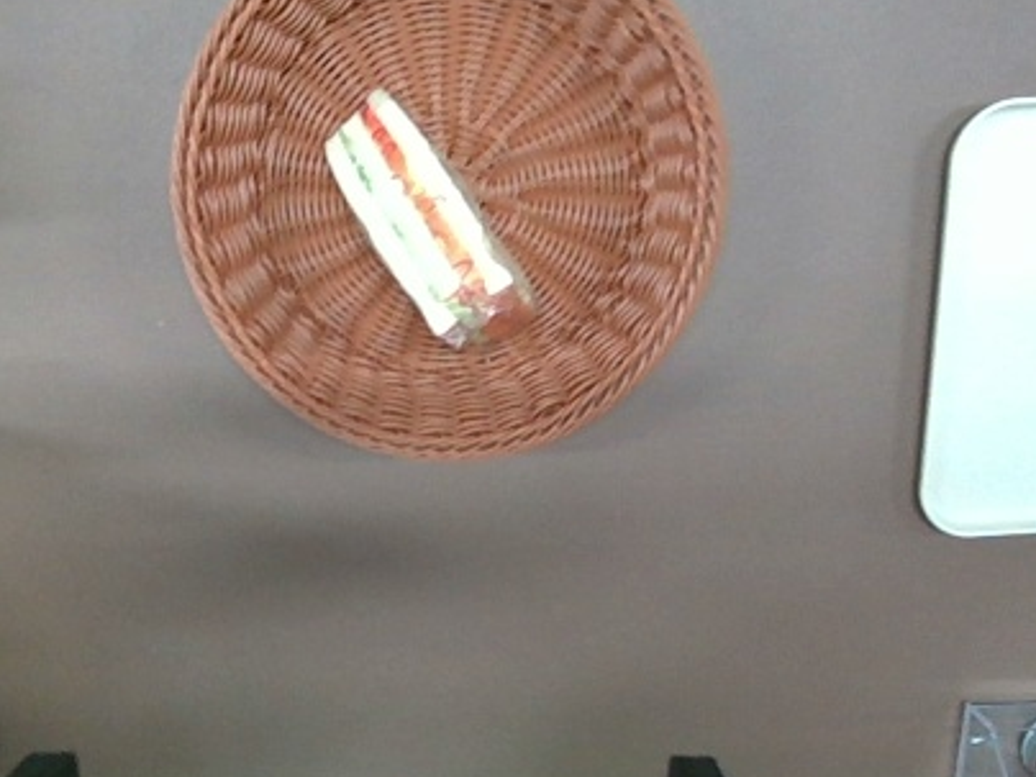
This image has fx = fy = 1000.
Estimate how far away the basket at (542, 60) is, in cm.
52.6
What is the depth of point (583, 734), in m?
0.689
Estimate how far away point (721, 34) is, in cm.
55.2
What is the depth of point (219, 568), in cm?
65.1
